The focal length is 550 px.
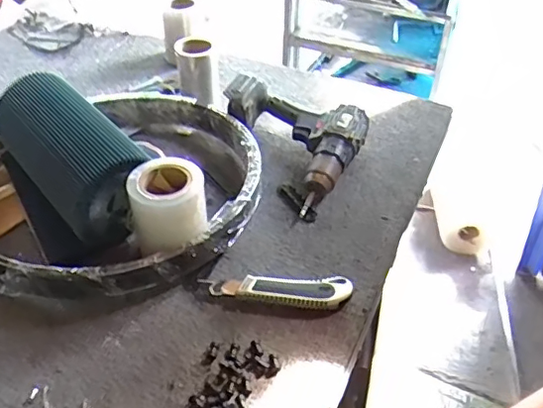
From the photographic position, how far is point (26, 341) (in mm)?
574

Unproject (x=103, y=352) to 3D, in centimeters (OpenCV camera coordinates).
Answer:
(-17.1, 15.1, 56.4)

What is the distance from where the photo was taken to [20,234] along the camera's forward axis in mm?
687

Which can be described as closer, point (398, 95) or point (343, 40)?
point (398, 95)

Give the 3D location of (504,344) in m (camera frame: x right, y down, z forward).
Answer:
(0.814, 0.489, 1.930)

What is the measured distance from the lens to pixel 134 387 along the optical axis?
0.534 metres

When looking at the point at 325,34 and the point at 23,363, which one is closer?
the point at 23,363

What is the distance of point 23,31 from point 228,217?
80.0cm

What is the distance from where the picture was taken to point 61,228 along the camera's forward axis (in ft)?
2.103

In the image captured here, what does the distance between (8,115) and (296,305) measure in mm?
434

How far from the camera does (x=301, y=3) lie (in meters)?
2.550

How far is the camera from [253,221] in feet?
2.332

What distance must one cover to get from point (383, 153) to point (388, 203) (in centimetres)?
11.2

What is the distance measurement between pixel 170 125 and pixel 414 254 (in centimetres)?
158.7

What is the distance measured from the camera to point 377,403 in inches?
67.81

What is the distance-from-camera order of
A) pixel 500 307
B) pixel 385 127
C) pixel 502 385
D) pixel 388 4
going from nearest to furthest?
1. pixel 385 127
2. pixel 502 385
3. pixel 500 307
4. pixel 388 4

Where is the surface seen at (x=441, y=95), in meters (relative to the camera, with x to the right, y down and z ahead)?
(0.794, -0.507, 2.586)

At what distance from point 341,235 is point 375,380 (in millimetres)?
1232

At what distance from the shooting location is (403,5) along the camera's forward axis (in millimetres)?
2288

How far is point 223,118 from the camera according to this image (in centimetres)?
80.8

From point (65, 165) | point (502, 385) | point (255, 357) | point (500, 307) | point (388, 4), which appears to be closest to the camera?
point (255, 357)

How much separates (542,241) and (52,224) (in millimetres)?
1863

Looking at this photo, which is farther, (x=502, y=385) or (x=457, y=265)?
(x=457, y=265)
